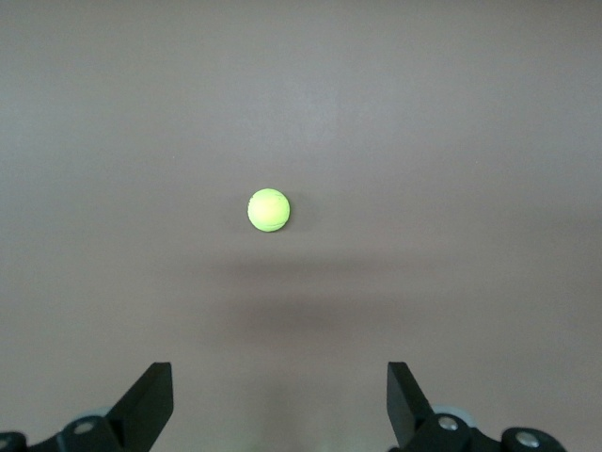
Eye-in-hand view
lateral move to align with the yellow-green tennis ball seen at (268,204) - left 4.4 centimeters
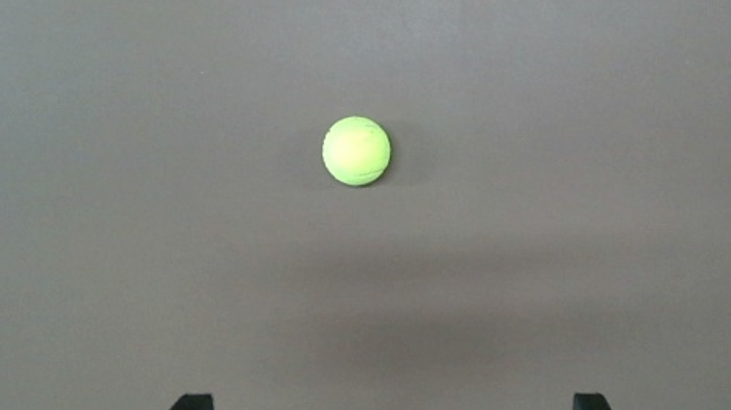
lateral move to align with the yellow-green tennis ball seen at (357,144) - left 6.3 centimeters
